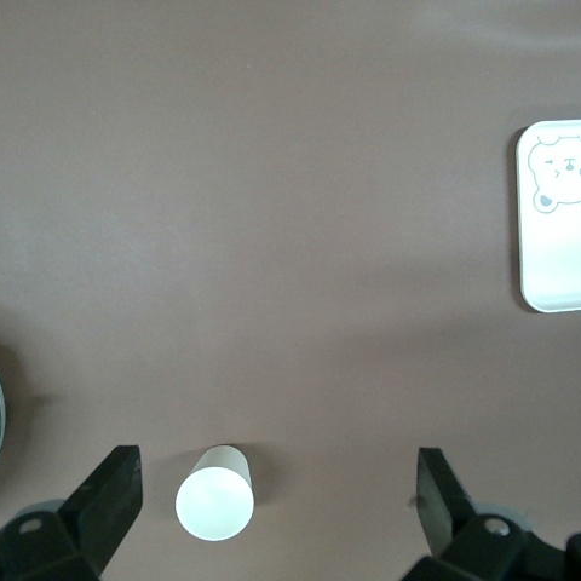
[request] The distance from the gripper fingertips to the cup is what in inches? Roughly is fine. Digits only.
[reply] 13
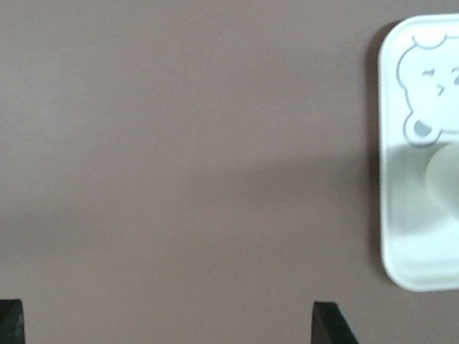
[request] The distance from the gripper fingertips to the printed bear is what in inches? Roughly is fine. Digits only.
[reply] 13
